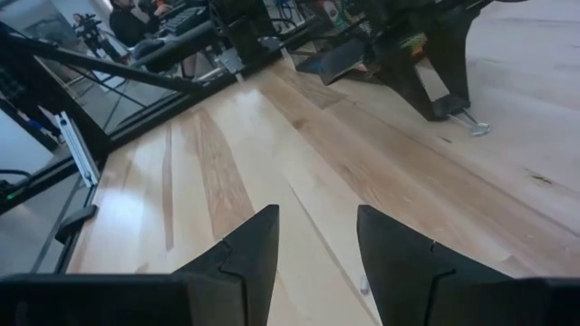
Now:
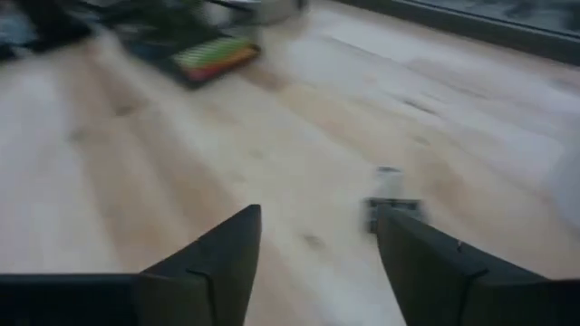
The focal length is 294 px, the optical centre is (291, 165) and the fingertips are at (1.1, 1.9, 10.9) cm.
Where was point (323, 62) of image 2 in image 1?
[506, 41]
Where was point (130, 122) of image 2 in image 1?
[335, 111]
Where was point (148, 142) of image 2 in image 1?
[354, 123]
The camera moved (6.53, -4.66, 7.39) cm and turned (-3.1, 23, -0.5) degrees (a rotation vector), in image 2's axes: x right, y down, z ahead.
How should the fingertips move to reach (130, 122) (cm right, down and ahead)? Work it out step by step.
In image 1: (335, 111)
Lens distortion: small
Without the rotation = (335, 111) rotated by (3.1, -23, 0.5) degrees = (215, 93)
Shift in x = 215 - 130 = 85 px
Pixels from centre = 215 - 291 = -76 px
Depth = (focal length × move right - pixels from centre × move ahead) / shift = (294 × 6.53 - (-76) × 7.39) / 85 = (1919.82 - (-561.64)) / 85 = 2481.46 / 85 = 29.2 cm
Right of the camera = (x - centre x) × depth / focal length = (130 - 291) × 29.2 / 294 = -16.0 cm
Down from the camera = (y - centre y) × depth / focal length = (122 - 165) × 29.2 / 294 = -4.3 cm
From the fingertips = (right, down, depth) - fingertips = (-16.0, -4.3, 29.2) - (1.1, 1.9, 10.9) = (-17.1, -6.2, 18.3) cm
Would closing now pinch that exact spot? no
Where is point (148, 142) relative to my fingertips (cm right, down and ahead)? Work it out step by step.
In image 1: (354, 123)
Lens distortion: small
Without the rotation = (354, 123) rotated by (3.1, -23, 0.5) degrees = (235, 107)
Shift in x = 235 - 148 = 87 px
Pixels from centre = 235 - 291 = -56 px
Depth = (focal length × move right - pixels from centre × move ahead) / shift = (294 × 6.53 - (-56) × 7.39) / 87 = (1919.82 - (-413.84)) / 87 = 2333.66 / 87 = 26.8 cm
Right of the camera = (x - centre x) × depth / focal length = (148 - 291) × 26.8 / 294 = -13.0 cm
Down from the camera = (y - centre y) × depth / focal length = (142 - 165) × 26.8 / 294 = -2.1 cm
From the fingertips = (right, down, depth) - fingertips = (-13.0, -2.1, 26.8) - (1.1, 1.9, 10.9) = (-14.1, -4.0, 15.9) cm
Would closing now pinch that exact spot? no
